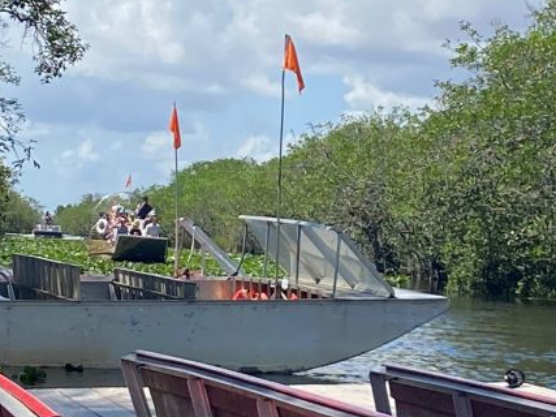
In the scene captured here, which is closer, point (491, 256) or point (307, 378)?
point (307, 378)

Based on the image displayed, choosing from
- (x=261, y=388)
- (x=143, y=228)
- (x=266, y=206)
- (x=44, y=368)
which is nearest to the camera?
(x=261, y=388)

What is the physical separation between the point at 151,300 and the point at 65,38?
1670 cm

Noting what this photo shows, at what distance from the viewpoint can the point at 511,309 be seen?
3566 cm

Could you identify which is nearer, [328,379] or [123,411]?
[123,411]

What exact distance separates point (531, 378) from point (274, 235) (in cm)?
457

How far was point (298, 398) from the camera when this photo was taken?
5.00 metres

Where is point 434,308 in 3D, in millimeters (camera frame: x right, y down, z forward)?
(1883, 1199, 17667)

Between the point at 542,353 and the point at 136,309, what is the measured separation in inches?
402

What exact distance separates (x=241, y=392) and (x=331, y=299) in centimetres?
1242

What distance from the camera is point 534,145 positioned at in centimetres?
3856

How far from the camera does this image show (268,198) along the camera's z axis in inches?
2988

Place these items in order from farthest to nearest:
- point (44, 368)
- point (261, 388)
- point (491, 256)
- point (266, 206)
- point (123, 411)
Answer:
point (266, 206)
point (491, 256)
point (44, 368)
point (123, 411)
point (261, 388)

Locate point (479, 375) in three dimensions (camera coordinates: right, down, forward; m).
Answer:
(2.91, 2.41, 21.16)

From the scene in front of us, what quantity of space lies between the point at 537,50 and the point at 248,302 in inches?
940

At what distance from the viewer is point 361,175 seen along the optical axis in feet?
179

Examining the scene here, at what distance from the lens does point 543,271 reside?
39858mm

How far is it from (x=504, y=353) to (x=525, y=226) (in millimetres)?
15537

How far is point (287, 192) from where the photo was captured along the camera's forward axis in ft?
228

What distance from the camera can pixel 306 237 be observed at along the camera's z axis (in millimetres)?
18482

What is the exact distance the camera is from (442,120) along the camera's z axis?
1687 inches

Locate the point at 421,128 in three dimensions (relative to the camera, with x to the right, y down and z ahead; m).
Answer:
(4.78, -2.67, 48.65)

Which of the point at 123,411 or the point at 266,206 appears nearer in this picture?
the point at 123,411
